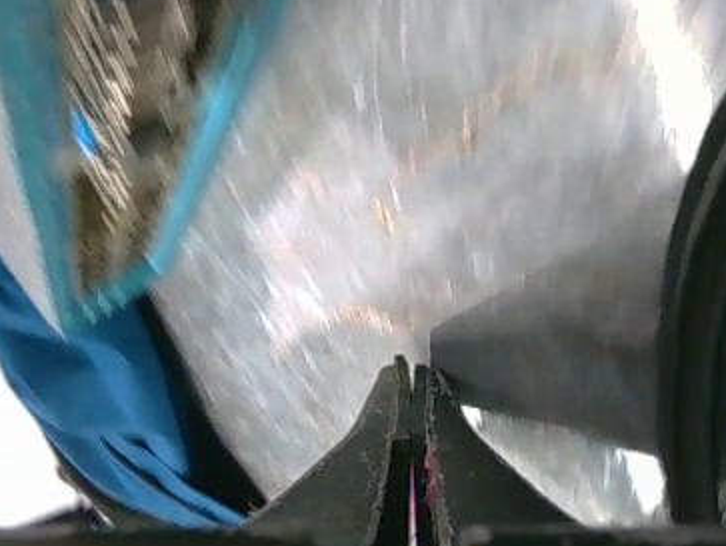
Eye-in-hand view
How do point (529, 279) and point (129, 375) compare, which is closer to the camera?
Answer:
Point (529, 279).
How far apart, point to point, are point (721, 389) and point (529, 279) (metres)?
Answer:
Approximately 0.029 m.
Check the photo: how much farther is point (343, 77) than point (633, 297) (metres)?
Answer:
Approximately 0.028 m.
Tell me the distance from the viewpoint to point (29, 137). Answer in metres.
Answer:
Approximately 0.103 m.
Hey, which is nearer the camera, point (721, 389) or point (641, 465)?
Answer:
Point (721, 389).
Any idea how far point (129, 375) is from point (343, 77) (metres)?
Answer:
Approximately 0.265 m.
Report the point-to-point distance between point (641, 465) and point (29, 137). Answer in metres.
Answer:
Approximately 0.093 m.
